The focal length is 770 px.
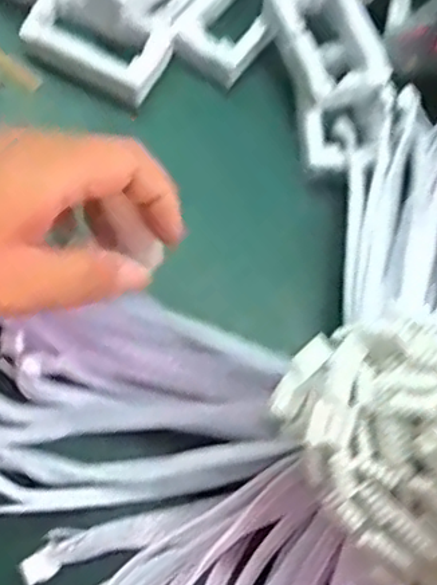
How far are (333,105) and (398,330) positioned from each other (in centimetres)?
16.2

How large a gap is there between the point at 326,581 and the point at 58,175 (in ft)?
0.605

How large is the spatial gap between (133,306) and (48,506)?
3.56 inches

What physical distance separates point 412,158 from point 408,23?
73mm

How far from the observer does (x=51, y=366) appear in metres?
0.318

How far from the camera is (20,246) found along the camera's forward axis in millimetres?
257

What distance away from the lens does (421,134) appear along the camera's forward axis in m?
0.375

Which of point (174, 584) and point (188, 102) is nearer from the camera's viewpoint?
point (174, 584)

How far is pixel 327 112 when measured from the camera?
37.9 centimetres

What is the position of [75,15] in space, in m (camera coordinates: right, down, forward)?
(-0.072, -0.139, 0.392)

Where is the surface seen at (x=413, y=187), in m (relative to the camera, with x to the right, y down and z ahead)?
(0.090, -0.048, 0.365)

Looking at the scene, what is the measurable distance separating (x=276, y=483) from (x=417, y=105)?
19.8 cm

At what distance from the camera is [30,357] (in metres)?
0.315

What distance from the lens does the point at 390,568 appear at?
0.795 ft

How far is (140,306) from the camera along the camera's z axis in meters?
0.330

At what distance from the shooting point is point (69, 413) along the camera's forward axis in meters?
0.320

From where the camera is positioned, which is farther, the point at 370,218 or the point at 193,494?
the point at 370,218

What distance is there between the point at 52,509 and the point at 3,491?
22mm

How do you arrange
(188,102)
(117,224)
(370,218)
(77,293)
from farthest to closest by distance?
(188,102), (370,218), (117,224), (77,293)

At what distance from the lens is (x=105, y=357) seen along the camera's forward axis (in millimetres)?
327

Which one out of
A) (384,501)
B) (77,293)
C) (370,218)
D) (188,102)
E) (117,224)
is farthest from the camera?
(188,102)

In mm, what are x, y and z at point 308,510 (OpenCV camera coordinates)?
(35, 86, 299)
